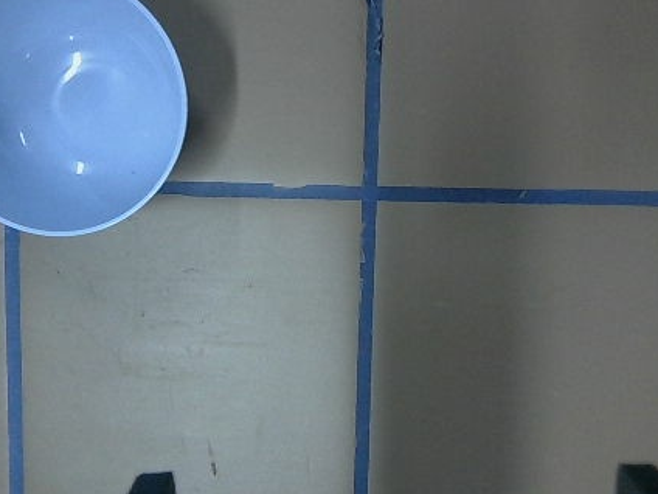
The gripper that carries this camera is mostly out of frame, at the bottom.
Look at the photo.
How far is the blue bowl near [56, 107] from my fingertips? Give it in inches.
Approx. 15.3 inches
